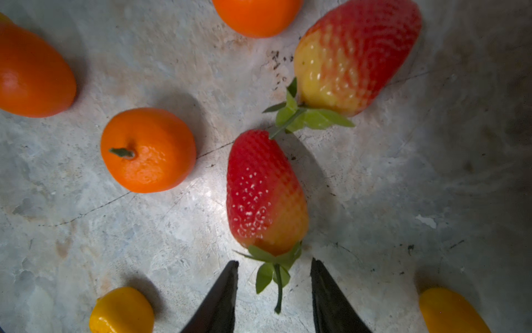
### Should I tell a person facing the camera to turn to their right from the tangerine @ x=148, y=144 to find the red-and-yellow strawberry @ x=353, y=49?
no

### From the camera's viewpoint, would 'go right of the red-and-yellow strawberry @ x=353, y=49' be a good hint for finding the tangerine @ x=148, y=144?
no

